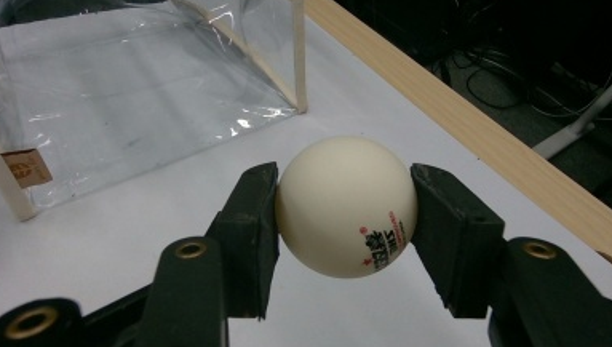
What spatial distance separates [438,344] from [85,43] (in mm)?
446

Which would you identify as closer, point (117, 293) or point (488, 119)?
point (117, 293)

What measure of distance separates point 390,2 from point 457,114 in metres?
1.290

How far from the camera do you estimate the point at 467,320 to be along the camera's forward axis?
23.7 cm

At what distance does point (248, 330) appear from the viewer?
22.0cm

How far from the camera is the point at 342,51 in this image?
434 mm

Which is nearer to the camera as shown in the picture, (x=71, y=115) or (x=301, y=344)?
(x=301, y=344)

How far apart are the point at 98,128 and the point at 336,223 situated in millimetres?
304

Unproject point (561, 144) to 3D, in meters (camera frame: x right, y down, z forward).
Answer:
(0.975, -0.110, 1.286)

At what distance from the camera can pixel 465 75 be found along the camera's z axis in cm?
154.7

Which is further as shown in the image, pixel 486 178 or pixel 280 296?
pixel 486 178

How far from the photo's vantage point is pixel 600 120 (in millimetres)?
1342

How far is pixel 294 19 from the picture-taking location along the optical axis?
0.948ft

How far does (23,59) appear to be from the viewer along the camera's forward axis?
359mm

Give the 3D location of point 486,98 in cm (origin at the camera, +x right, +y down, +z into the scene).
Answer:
(77.4, -32.2, 145.7)

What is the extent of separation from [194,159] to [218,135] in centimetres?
3.5

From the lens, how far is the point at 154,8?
43.0 centimetres

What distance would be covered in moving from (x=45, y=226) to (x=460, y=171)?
341 millimetres

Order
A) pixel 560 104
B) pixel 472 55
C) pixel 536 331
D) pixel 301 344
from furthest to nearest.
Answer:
pixel 472 55, pixel 560 104, pixel 301 344, pixel 536 331

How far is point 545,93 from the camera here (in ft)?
4.885

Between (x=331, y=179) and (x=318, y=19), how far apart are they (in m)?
0.487

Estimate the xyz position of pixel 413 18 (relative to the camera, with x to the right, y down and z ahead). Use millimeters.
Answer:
(463, -670, 1476)

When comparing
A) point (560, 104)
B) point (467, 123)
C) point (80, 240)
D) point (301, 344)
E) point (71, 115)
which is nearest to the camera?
point (301, 344)
